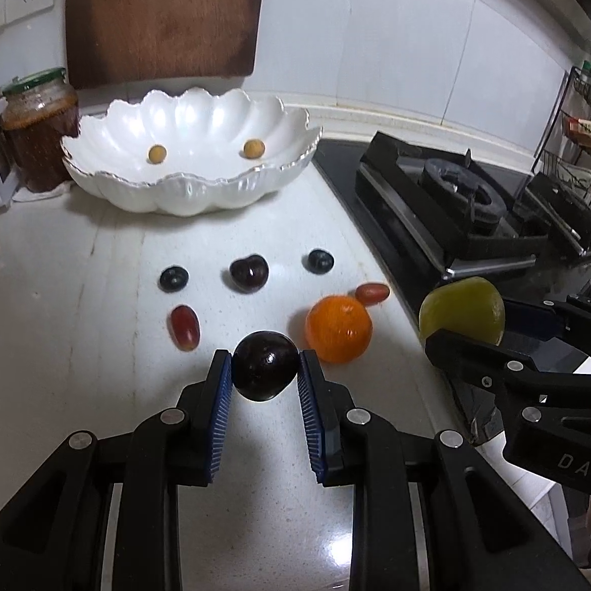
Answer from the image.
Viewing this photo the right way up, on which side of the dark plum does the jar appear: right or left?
left

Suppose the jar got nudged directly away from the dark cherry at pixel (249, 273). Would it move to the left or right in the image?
left

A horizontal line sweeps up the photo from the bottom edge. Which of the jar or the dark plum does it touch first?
the dark plum

